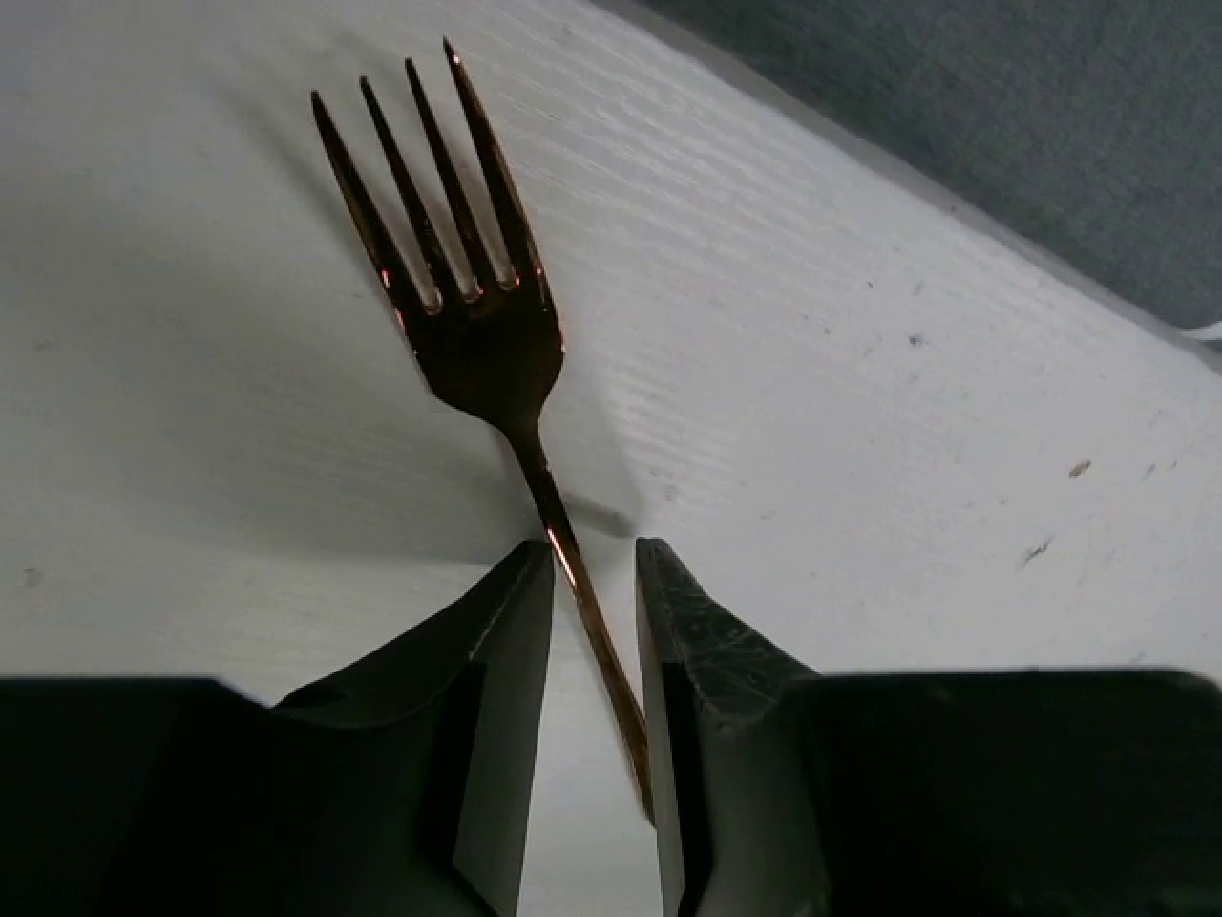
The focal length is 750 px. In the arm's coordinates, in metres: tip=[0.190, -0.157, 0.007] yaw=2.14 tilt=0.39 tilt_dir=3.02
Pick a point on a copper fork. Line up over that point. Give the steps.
Copper fork: pixel (485, 344)
Spot straight below the gripper: (586, 550)
Gap right in the picture ~ -0.015 m
Gap up in the picture ~ 0.047 m
Picture right, in the arm's axes = (cos(yaw), sin(yaw)) = (cos(2.14), sin(2.14)) = (-0.539, 0.842)
Picture up, in the arm's axes = (-sin(yaw), cos(yaw)) = (-0.842, -0.539)
Move = gap right * picture right + gap up * picture up = -0.015 * (-0.539, 0.842) + 0.047 * (-0.842, -0.539) = (-0.031, -0.038) m
Target = tip + move = (0.190, -0.157) + (-0.031, -0.038) = (0.159, -0.195) m
Length of the move = sqrt((-0.031)**2 + (-0.038)**2) = 0.049 m
Already lined up (within 0.02 m)? 0.049 >= 0.02, so no
